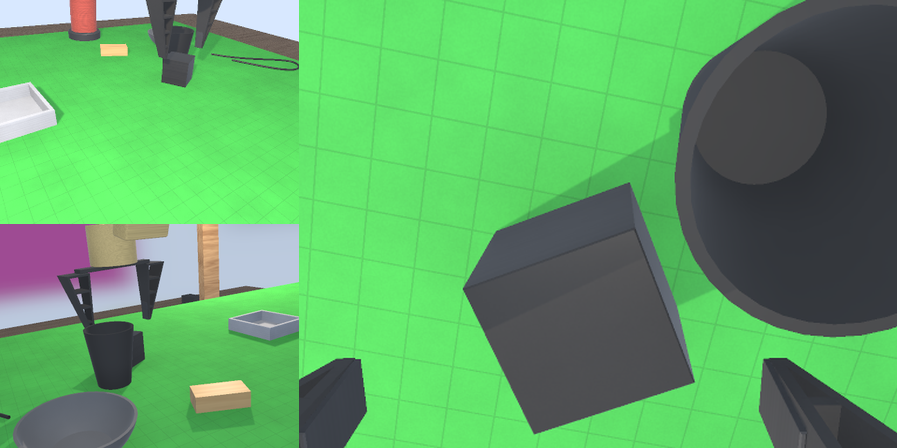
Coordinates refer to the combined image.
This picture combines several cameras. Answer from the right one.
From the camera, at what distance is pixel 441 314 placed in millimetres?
216

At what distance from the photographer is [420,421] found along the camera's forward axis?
230 mm

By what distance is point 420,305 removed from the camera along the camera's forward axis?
21.5 centimetres

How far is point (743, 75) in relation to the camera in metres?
0.184

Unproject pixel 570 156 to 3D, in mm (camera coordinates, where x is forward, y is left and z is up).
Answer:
(197, 9, 22)

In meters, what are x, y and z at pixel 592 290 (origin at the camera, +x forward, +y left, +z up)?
(0.159, 0.001, -0.018)

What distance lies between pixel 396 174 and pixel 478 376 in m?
0.080

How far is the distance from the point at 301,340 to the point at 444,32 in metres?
0.123

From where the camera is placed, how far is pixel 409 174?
0.656 ft

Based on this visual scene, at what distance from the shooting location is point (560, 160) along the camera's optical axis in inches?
7.77

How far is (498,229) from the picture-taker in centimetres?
20.5

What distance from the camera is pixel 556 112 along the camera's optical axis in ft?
0.631

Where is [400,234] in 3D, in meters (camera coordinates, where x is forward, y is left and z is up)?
(0.207, 0.068, -0.004)

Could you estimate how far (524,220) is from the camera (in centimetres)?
20.4
